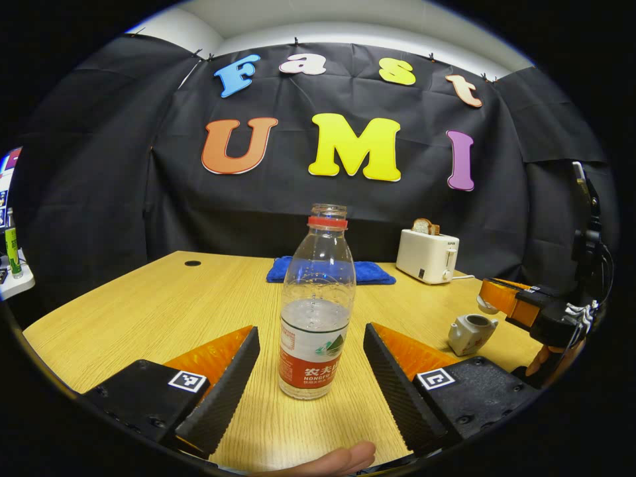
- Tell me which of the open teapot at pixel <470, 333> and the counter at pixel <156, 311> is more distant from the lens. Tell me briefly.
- It's the counter.
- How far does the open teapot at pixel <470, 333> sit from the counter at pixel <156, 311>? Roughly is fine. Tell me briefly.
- About 48 centimetres.
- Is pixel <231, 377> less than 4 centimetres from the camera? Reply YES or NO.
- NO
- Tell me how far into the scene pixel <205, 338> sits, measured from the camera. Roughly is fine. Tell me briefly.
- Its depth is about 23 centimetres.
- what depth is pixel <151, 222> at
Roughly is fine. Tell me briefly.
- 61 centimetres.
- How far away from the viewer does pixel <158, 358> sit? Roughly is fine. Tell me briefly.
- Approximately 16 centimetres.
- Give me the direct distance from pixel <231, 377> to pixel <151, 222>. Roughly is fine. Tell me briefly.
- The distance is about 80 centimetres.
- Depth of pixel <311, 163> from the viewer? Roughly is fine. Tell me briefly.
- 65 centimetres.
